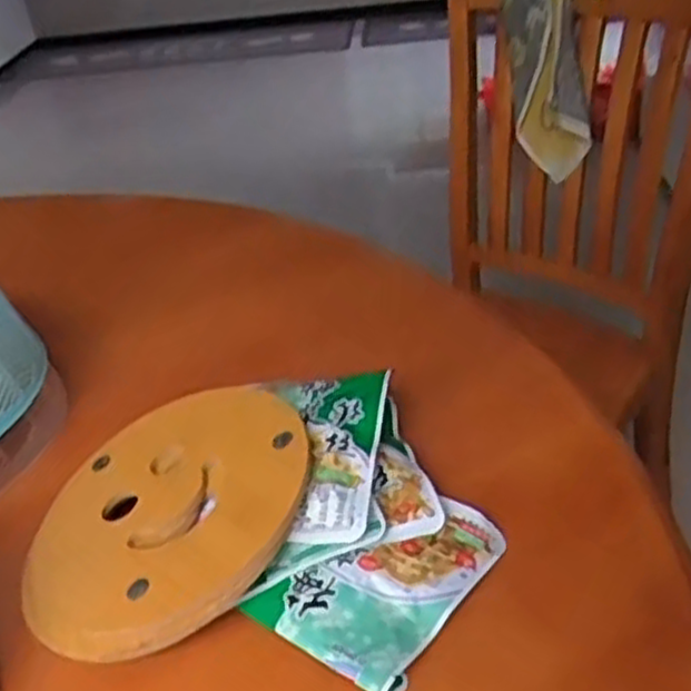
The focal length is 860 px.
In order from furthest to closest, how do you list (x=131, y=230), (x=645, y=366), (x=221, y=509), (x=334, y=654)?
(x=645, y=366) > (x=131, y=230) > (x=221, y=509) > (x=334, y=654)

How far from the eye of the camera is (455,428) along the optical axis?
0.539 m

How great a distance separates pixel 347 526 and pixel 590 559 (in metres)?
0.134

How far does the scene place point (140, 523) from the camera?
464 mm

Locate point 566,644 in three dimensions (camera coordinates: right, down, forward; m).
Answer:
(0.108, 0.146, 0.406)

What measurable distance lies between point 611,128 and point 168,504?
81.7 centimetres

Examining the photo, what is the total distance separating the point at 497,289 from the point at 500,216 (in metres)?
0.105

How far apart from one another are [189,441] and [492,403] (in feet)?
0.611

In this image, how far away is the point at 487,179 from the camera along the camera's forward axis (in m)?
1.228

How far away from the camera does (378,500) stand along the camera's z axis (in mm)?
467

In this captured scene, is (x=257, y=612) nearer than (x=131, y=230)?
Yes

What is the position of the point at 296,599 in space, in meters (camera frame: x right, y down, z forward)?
(-0.024, 0.125, 0.418)

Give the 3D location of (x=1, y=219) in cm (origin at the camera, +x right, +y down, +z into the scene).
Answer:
(-33.0, -12.0, 86.1)

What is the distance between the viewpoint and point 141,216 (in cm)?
82.2

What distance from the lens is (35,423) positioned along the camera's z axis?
22.73 inches

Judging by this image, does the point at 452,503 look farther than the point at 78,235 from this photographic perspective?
No

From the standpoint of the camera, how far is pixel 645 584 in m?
0.432

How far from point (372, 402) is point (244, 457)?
0.267 ft

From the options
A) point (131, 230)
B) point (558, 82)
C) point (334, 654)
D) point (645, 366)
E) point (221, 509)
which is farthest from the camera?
point (558, 82)

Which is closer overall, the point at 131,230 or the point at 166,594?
the point at 166,594

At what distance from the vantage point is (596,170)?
1102 millimetres

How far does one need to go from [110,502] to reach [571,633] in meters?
0.259

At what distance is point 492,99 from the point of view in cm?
117.6
